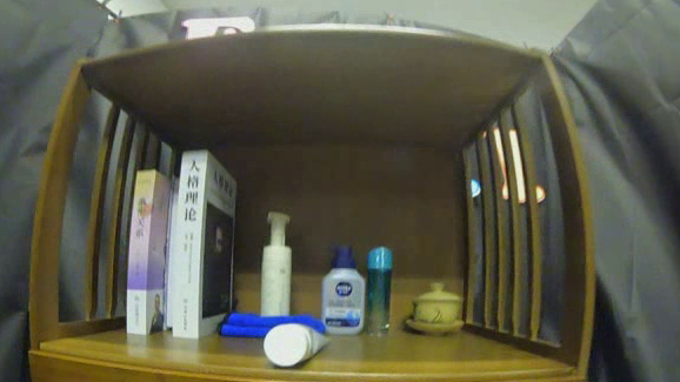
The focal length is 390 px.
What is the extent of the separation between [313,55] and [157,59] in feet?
0.626

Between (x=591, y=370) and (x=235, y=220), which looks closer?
(x=235, y=220)

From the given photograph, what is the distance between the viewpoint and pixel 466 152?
2.334 feet

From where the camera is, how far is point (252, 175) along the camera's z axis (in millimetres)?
716

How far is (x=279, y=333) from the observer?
29.5 cm

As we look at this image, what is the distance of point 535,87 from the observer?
442 mm

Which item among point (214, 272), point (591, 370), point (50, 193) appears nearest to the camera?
point (50, 193)

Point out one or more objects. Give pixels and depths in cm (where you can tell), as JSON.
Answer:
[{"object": "lidded cup", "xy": [437, 308], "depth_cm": 53.4}, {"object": "folded blue cloth", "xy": [266, 323]}, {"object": "small blue-capped bottle", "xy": [342, 292], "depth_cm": 53.1}, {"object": "white pump bottle", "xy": [277, 266], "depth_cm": 55.4}]

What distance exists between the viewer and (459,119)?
60.6cm

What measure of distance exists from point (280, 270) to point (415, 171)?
0.342m

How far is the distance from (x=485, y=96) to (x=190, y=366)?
1.779ft

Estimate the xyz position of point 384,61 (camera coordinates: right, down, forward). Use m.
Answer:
(0.059, -0.194, 0.469)

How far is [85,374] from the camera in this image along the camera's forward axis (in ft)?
0.825

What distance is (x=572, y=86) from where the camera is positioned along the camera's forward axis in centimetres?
143.7

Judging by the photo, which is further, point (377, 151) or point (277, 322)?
point (377, 151)

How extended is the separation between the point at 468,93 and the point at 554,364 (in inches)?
16.32

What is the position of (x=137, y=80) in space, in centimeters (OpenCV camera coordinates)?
(-26.2, -19.5, 46.2)

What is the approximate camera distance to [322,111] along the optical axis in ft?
1.989
